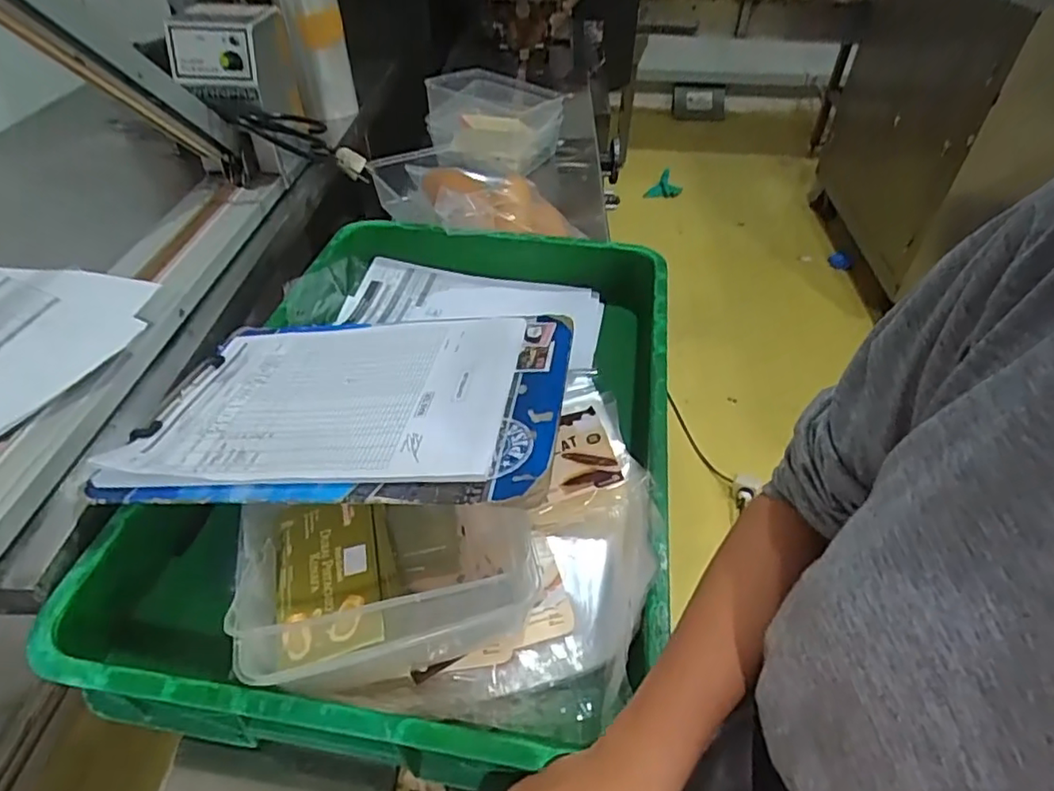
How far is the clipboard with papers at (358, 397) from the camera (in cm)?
50.6
